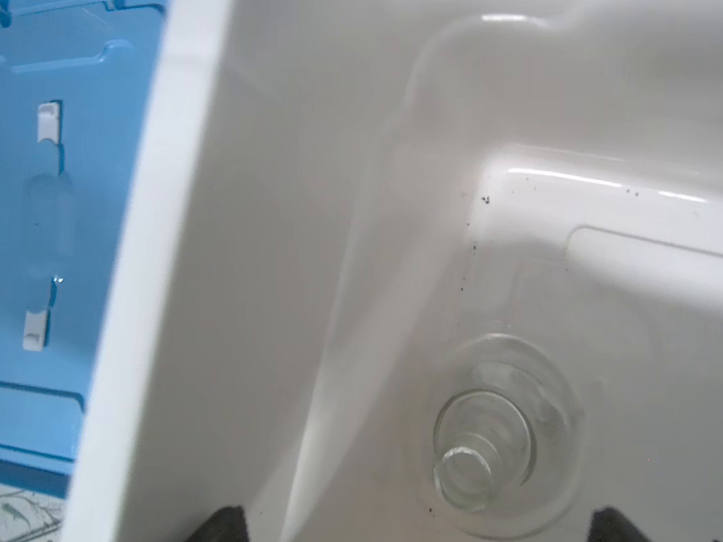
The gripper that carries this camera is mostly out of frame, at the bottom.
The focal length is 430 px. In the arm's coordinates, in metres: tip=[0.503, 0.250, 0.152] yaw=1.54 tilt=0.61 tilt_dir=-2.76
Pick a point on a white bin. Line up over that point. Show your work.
White bin: pixel (199, 232)
Where the gripper would land: (483, 413)
Offset right in the image ≈ -0.030 m
Offset up in the image ≈ 0.057 m
Image right, in the arm's axes = (cos(yaw), sin(yaw)) = (cos(1.54), sin(1.54)) = (0.031, 1.000)
Image up, in the arm's axes = (-sin(yaw), cos(yaw)) = (-1.000, 0.031)
Move = offset right * image right + offset up * image up = -0.030 * (0.031, 1.000) + 0.057 * (-1.000, 0.031) = (-0.058, -0.028) m
Goal = tip + move = (0.503, 0.250) + (-0.058, -0.028) = (0.445, 0.222) m
Distance to move = sqrt((-0.058)^2 + (-0.028)^2) = 0.064 m
Lined up before the move (within 0.02 m)? 0.064 >= 0.02, so no
